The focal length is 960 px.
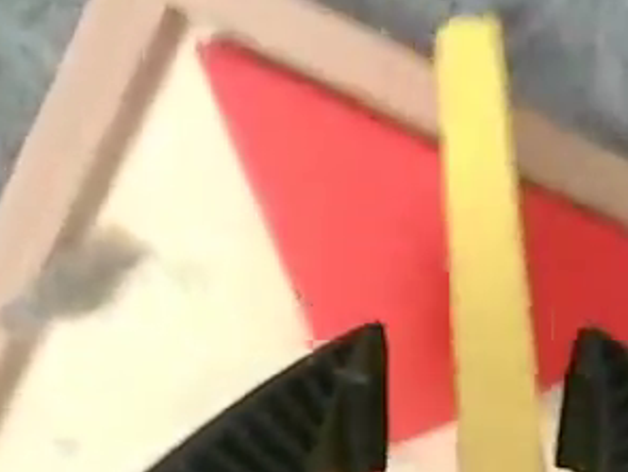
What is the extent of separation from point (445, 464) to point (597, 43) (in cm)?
7.2

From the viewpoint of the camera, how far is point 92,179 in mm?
149

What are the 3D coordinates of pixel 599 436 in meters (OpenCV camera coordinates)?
(0.032, 0.023, 0.107)

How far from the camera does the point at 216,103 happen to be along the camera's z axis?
14.2cm

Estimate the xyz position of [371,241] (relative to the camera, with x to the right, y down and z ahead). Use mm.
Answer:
(8, 1, 143)

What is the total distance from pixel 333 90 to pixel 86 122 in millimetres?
36

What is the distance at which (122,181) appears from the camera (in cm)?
15.1

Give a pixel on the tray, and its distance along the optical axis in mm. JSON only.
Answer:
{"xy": [24, 258], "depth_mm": 151}

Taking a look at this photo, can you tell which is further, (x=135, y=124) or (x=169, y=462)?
(x=135, y=124)

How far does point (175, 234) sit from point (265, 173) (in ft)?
0.06

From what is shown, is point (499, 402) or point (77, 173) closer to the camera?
point (499, 402)

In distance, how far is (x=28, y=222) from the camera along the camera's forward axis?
0.492 feet

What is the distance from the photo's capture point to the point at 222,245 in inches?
6.01

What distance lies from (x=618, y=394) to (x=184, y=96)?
7.8cm

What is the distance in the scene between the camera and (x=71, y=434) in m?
0.16

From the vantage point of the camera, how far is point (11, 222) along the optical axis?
0.15m

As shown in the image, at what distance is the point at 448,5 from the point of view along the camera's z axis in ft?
0.48
